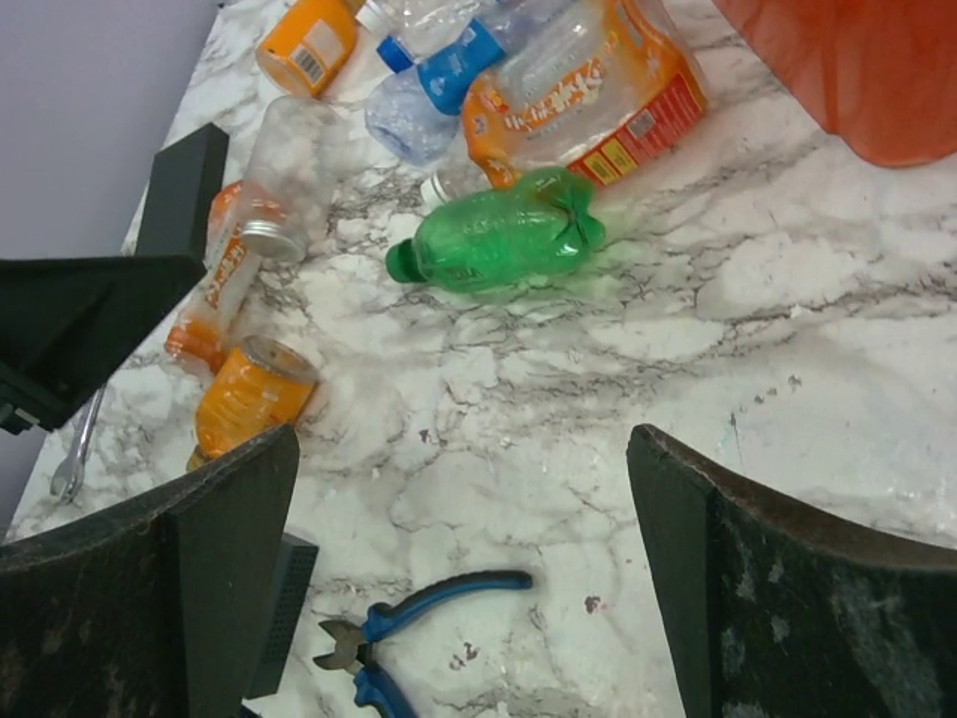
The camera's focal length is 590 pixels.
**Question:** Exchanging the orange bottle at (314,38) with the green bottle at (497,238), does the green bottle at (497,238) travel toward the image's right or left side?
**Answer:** left

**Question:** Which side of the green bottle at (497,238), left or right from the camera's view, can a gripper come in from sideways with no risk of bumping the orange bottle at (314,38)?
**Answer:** right

